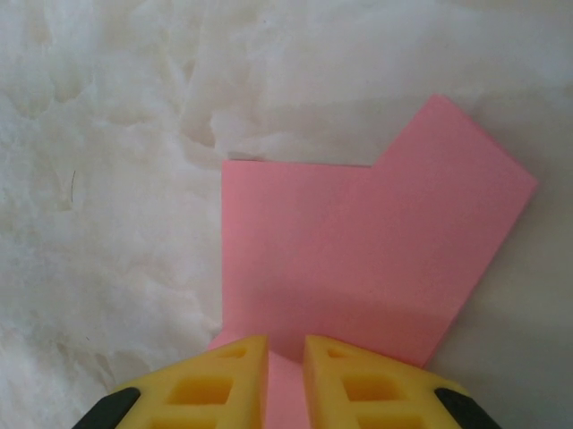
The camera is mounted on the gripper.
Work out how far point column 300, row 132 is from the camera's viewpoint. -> 8.4 cm
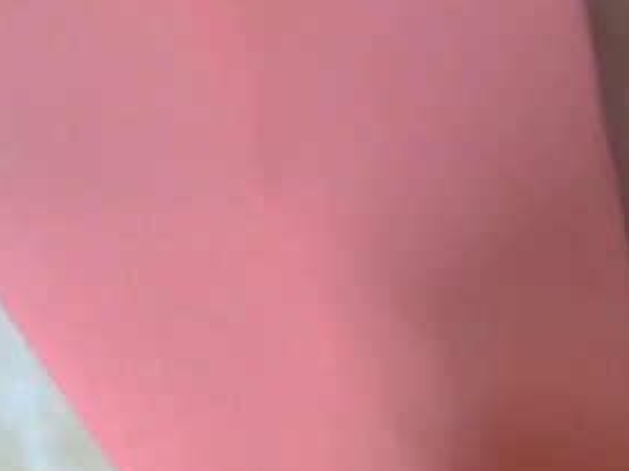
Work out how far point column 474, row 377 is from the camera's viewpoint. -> 8.4 cm
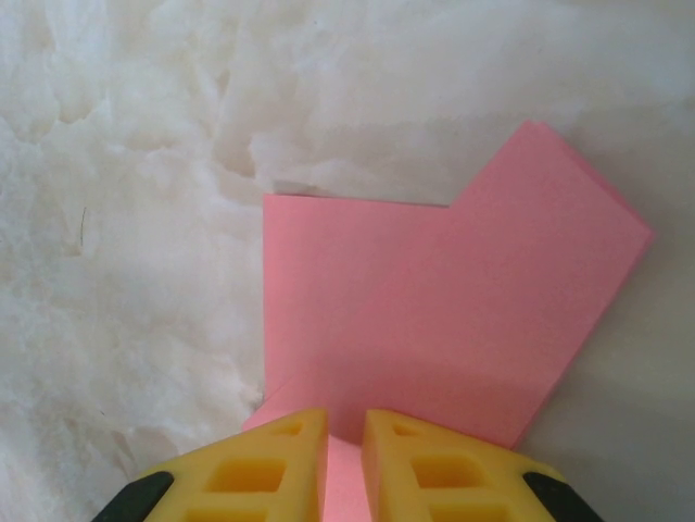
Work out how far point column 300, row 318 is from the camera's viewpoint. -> 9.7 cm
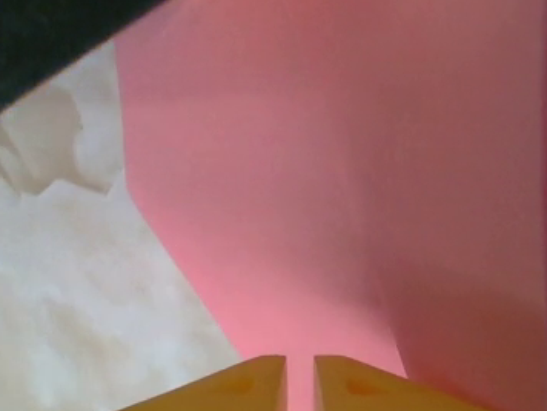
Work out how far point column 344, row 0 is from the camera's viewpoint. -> 8.8 cm
